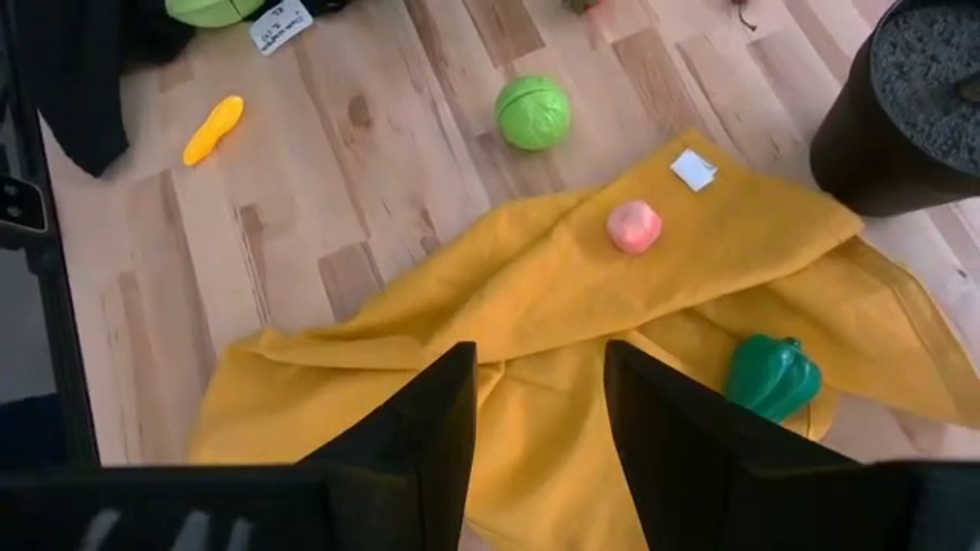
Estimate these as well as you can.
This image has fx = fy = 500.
[request] Give the along-axis distance from the fingertip plane to the pink toy near x=634, y=224.
[reply] 20.1 centimeters
[request] Give the along-axis distance from the fingertip plane to the green round vegetable near x=532, y=107.
[reply] 25.2 centimeters
[request] Give the along-axis distance from the fingertip plane to the yellow cloth near x=757, y=267.
[reply] 18.7 centimeters
[request] The yellow cloth near x=757, y=267 sits on which side of the fingers, left or right?
[reply] right
[request] Is the pink toy near x=634, y=224 positioned to the left or right of the gripper in this frame?
[reply] right
[request] Check the wrist cam and decide if the hand goes up or down to aim at the green round vegetable near x=532, y=107.
[reply] up
